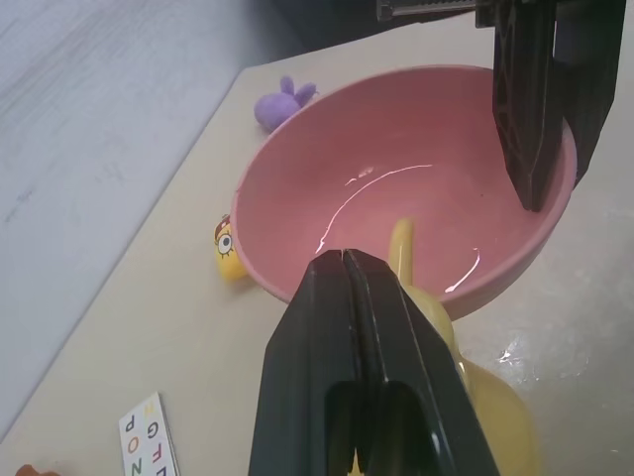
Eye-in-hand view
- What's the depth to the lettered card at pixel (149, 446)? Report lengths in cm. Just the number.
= 32.4
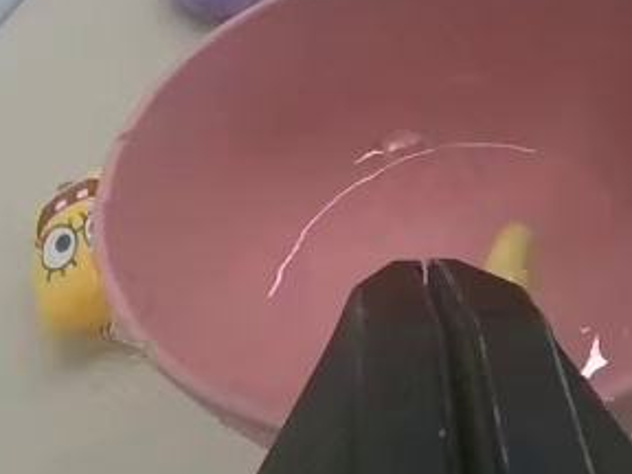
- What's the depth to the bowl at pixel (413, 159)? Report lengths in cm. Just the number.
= 21.3
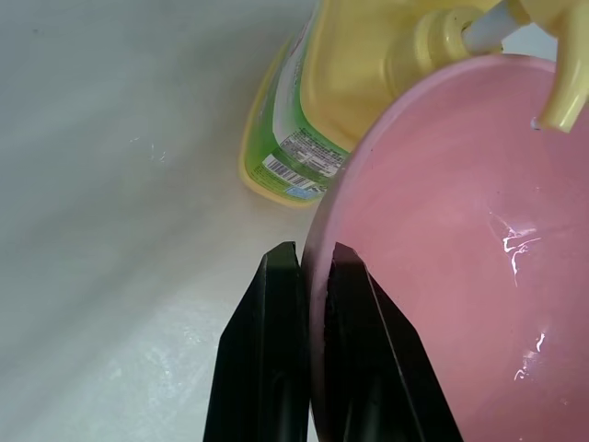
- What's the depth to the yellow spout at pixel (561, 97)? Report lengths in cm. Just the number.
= 7.7
